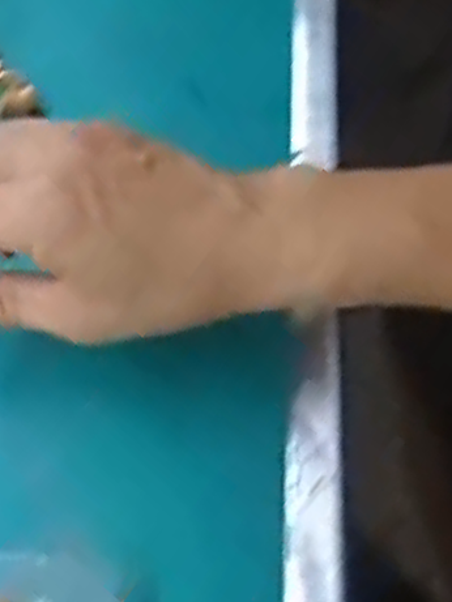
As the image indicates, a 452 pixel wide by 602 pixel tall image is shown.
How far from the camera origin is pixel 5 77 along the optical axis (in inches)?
17.67

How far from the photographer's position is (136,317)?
0.330 metres

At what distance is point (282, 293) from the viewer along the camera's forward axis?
337mm

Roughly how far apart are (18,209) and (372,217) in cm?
12.3

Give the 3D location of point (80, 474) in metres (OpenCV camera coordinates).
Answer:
(-0.055, 0.065, 0.361)

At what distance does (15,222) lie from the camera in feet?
1.019

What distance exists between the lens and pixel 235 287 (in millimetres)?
336

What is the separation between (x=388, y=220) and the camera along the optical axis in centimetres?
32.8

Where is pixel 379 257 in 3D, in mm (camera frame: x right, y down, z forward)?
(56, -16, 332)

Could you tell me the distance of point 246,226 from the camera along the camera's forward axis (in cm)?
33.1

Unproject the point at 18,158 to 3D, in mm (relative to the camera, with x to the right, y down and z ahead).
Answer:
(-73, -51, 326)

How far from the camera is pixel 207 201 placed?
32.8cm

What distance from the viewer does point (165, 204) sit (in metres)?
0.325
